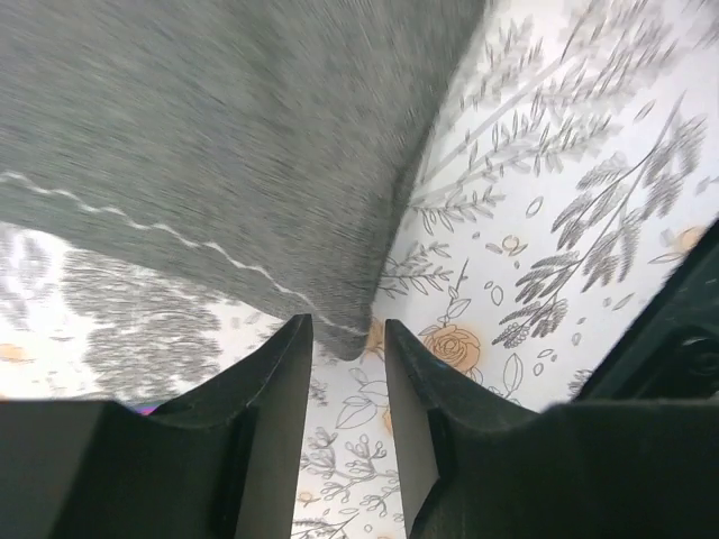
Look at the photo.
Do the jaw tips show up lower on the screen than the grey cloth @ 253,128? Yes
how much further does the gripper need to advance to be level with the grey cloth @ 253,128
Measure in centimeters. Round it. 7 centimeters
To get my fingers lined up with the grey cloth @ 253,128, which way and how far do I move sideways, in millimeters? Left by 37 millimeters
